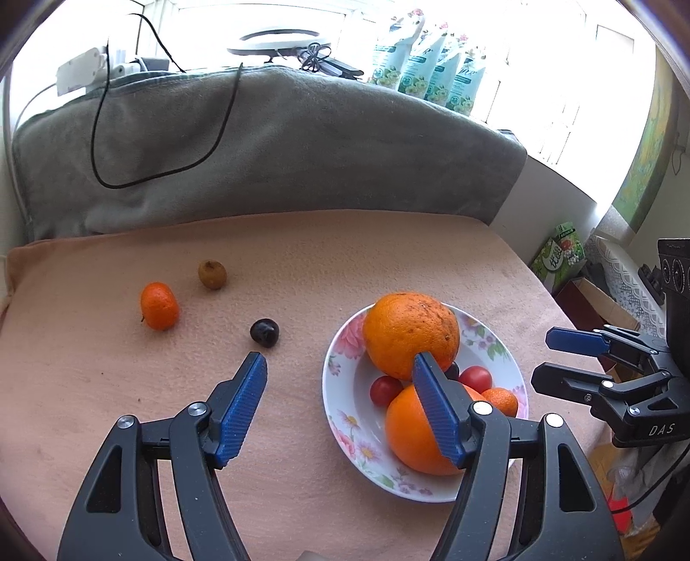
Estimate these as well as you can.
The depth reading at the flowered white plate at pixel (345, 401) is 170mm.
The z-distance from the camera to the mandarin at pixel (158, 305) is 179mm.
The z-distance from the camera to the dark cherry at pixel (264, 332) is 204mm.
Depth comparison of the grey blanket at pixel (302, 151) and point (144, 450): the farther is the grey blanket at pixel (302, 151).
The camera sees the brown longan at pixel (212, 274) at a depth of 228mm.
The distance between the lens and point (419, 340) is 162mm.
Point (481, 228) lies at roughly 444mm from the camera.
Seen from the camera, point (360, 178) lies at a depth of 320mm.
